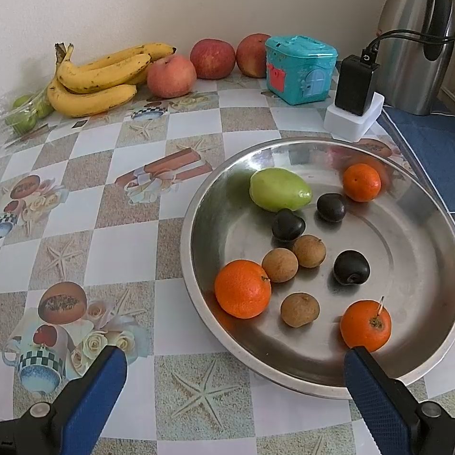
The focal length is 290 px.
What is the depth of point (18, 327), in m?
0.212
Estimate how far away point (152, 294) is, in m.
0.224
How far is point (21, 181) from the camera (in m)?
0.310
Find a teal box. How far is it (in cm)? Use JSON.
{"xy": [299, 63], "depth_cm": 29.0}
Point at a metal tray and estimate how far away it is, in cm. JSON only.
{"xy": [410, 243], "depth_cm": 23.3}
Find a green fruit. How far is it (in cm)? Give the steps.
Position in the image: (275, 187)
Edges: (249, 192), (309, 186)
Apparent span = sqrt((309 - 249)**2 + (192 - 186)**2) = 60 px
Physical span ~ 5.2 cm
Distance = focal length * physical span / apparent span = 290 * 5.2 / 60 = 25.1 cm
